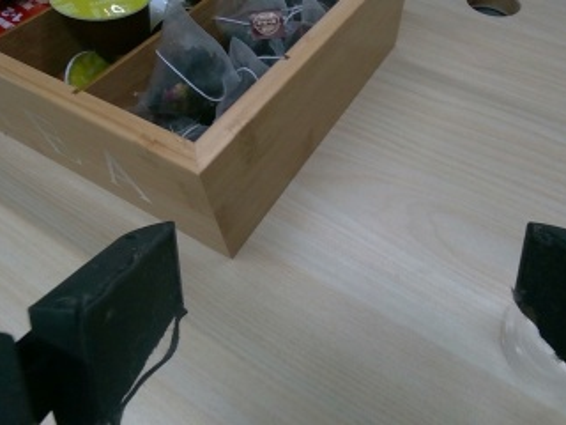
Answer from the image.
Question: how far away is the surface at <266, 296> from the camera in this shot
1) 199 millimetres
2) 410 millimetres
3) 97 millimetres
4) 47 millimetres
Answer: 1

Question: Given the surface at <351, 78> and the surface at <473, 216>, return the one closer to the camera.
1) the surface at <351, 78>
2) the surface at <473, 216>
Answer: 2

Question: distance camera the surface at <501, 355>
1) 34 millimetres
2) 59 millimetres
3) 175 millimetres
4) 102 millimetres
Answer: 3

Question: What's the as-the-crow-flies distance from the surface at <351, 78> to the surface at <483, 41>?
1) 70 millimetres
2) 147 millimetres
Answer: 2

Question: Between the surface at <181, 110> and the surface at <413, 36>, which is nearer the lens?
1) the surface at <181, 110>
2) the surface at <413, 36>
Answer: 1

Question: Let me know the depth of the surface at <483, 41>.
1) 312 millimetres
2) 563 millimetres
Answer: 1

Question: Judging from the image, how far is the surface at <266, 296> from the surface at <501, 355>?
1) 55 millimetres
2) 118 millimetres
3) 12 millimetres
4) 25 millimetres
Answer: 2

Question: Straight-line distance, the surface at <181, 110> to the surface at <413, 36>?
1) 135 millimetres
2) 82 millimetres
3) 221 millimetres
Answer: 3

